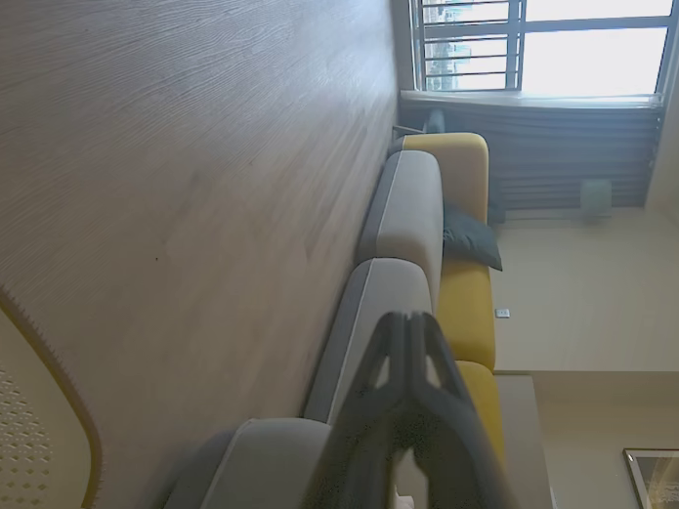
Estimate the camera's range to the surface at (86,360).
I'd say 680 mm.
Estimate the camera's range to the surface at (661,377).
I'd say 2530 mm.
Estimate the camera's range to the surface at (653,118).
I'd say 3544 mm.
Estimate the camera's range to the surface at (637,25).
I'd say 3669 mm.
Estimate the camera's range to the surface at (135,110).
I'd say 792 mm.
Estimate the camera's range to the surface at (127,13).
I'd say 779 mm.
